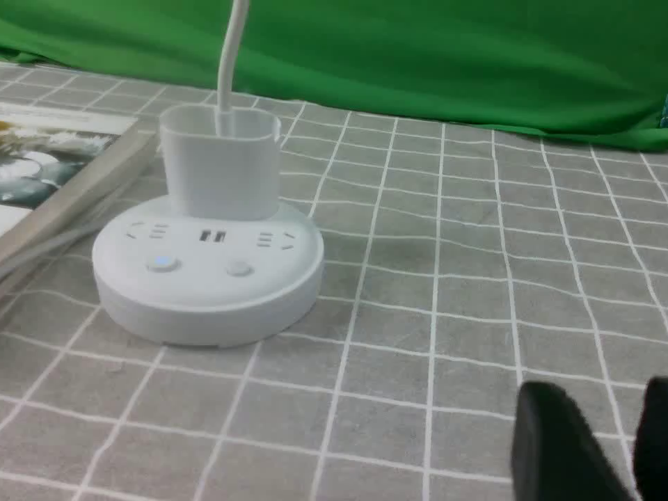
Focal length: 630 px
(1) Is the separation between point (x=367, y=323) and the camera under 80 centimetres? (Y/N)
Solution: Y
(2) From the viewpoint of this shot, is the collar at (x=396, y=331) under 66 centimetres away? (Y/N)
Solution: can't see any collar
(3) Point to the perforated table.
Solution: no perforated table visible
